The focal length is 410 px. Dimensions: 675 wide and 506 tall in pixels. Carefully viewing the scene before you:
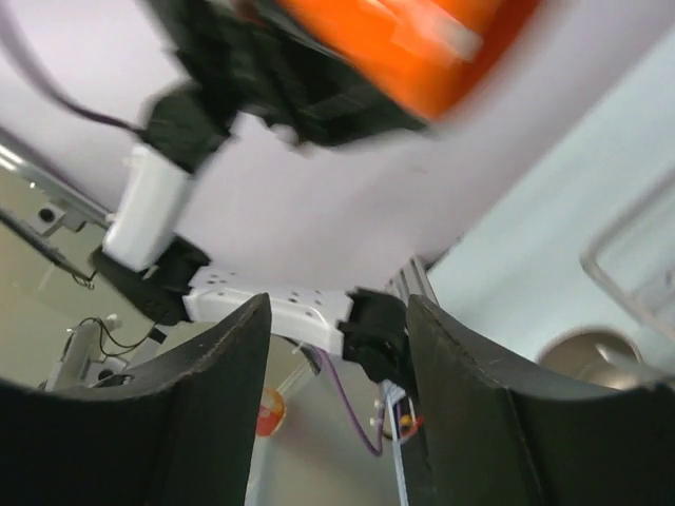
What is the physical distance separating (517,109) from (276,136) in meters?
0.407

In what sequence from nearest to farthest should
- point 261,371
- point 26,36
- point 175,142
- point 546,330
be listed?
point 261,371 → point 175,142 → point 546,330 → point 26,36

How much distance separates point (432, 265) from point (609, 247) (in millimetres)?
382

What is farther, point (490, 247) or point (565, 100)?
point (565, 100)

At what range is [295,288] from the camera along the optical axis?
0.506 m

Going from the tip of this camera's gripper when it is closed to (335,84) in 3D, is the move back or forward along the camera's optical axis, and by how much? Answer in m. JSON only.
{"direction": "forward", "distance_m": 0.062}

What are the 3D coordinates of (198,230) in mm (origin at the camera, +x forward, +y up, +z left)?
(778, 48, 271)

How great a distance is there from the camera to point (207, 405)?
8.1 cm

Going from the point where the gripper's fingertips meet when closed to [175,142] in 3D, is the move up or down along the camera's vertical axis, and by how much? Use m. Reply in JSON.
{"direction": "up", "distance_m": 0.113}

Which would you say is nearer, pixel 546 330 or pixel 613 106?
pixel 546 330

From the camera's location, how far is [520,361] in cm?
8.6

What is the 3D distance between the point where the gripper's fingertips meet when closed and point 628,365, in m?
0.257

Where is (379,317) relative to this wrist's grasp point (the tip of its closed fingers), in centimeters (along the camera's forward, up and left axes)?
(32.4, -5.4, -4.3)

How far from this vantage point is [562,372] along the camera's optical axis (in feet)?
1.050

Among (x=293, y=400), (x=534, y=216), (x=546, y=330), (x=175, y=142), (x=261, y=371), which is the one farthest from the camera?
(x=293, y=400)

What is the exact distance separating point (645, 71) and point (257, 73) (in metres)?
0.587

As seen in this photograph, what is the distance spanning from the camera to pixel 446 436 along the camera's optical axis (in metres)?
0.098

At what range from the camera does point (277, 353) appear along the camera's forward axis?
0.870 m

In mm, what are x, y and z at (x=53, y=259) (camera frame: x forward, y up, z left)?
(620, -6, 440)

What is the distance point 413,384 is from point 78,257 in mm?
668

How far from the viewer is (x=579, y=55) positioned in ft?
2.131

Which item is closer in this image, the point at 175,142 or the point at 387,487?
the point at 175,142

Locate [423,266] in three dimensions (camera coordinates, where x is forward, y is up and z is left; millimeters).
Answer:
(799, -20, -157)

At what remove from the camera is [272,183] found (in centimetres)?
73.8

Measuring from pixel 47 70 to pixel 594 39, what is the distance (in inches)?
34.22

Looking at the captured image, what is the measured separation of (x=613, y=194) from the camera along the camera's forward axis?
470 millimetres

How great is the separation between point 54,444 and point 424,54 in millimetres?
137
